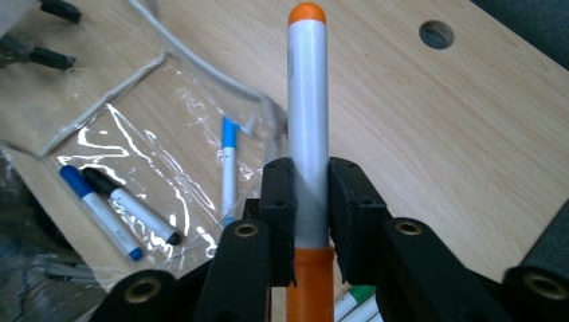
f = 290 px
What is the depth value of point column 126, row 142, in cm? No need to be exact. It's roughly 34 centimetres from the lens.
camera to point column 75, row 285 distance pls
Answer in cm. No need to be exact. Somewhere near 31 centimetres.
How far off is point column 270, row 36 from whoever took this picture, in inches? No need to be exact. Roughly 15 inches.
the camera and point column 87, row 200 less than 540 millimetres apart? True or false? true
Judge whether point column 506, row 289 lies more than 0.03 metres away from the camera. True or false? true
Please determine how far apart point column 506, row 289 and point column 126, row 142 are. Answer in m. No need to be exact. My estimate is 0.37 metres.
